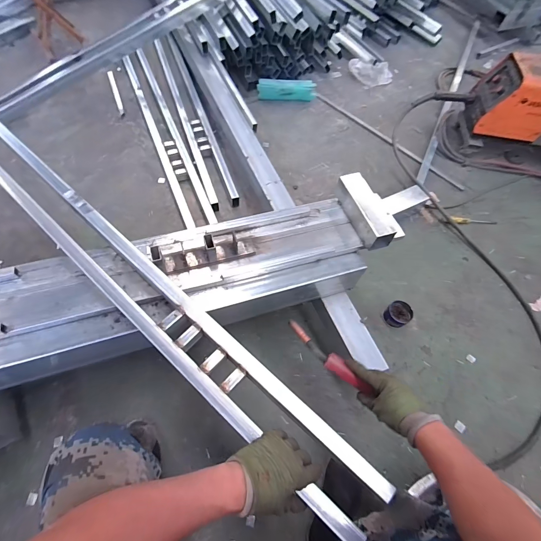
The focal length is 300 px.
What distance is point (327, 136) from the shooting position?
140.1 cm

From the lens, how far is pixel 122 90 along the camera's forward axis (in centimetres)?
140.0

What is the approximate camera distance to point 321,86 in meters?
1.609

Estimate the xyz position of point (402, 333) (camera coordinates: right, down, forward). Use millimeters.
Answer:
(422, 207, 974)

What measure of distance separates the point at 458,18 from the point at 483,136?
113.1 centimetres

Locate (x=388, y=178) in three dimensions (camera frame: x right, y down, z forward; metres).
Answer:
(0.483, -0.375, 1.294)

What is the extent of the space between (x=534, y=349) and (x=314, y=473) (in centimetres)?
95.0

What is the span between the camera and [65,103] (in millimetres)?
1332

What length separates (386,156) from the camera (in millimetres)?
1343

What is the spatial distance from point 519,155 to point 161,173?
5.012 feet

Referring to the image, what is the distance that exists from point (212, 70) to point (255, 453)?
4.725ft

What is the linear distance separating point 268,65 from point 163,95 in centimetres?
49.4

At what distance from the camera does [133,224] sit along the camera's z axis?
106.1cm

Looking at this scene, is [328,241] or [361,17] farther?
[361,17]

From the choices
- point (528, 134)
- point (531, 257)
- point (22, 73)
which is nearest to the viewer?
point (531, 257)

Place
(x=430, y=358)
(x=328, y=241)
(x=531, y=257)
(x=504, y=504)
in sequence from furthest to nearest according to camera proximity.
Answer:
(x=531, y=257) → (x=430, y=358) → (x=328, y=241) → (x=504, y=504)

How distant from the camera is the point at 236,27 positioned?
1.355m

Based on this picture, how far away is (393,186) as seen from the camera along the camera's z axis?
1275mm

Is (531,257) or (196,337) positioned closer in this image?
(196,337)

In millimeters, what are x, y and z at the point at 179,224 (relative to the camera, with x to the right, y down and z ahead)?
(-333, -163, 1098)

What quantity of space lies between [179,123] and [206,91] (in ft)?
0.570

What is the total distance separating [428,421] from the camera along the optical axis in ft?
1.549

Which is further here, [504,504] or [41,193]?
[41,193]
